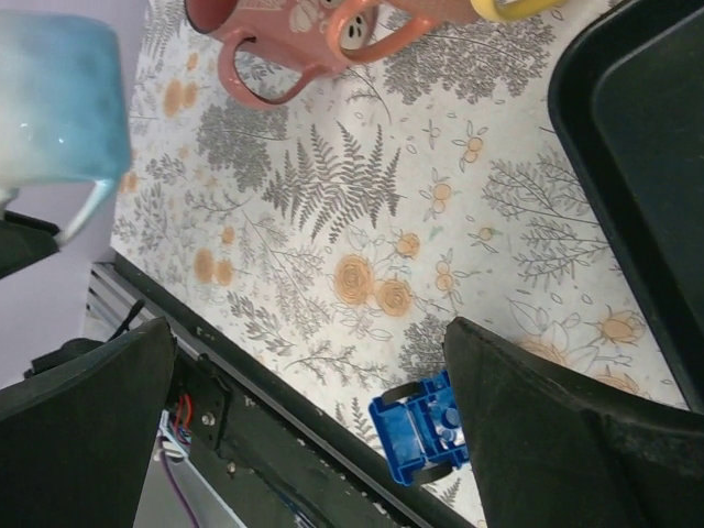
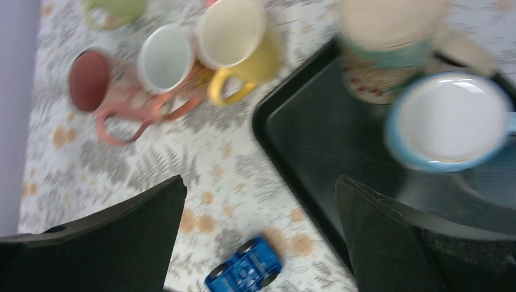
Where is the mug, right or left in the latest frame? Right.
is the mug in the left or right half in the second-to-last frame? Left.
